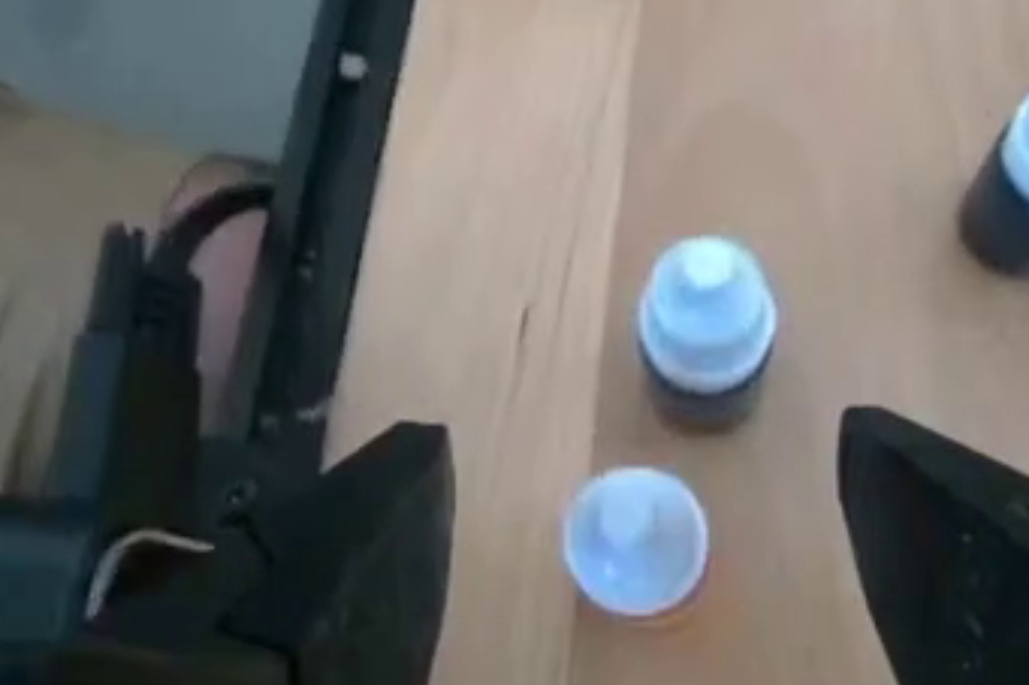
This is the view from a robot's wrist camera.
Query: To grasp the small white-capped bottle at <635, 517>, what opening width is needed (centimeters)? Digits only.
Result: 1.7
